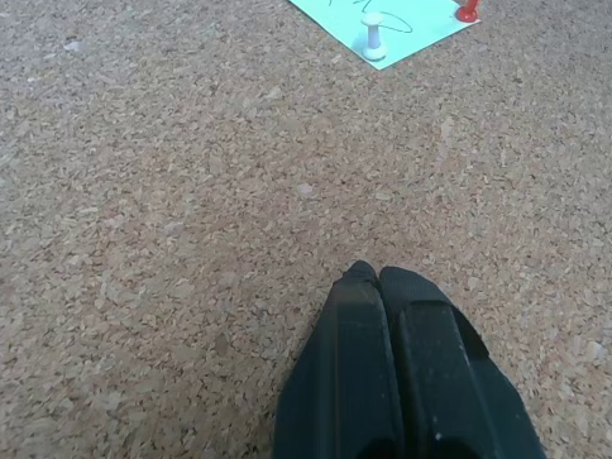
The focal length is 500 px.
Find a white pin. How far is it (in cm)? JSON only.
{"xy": [376, 49], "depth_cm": 15.5}
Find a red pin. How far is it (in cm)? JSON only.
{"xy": [465, 14], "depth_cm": 17.0}
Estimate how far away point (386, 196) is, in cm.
12.3
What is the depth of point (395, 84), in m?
0.148
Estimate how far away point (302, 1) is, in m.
0.168
